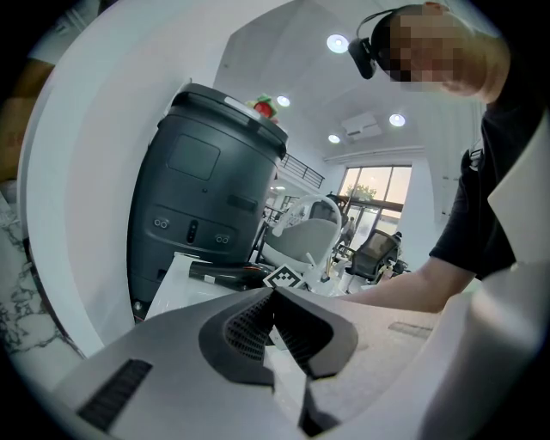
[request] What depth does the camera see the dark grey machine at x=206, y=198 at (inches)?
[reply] 17.1 in
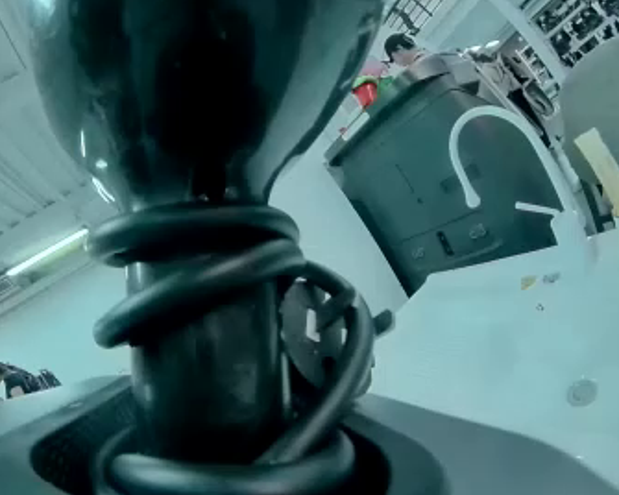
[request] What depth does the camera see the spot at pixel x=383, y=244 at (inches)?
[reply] 46.0 in
